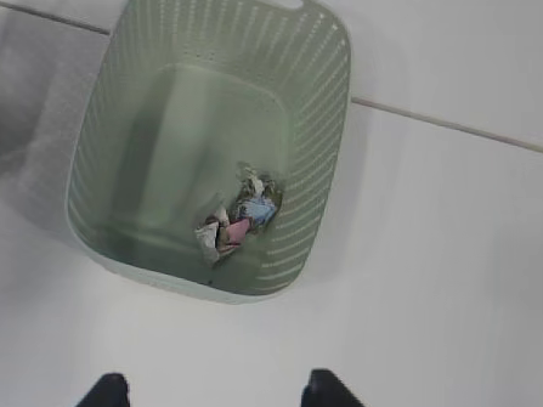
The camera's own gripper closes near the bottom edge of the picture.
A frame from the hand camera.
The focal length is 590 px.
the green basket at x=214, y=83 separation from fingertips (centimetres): 38.8
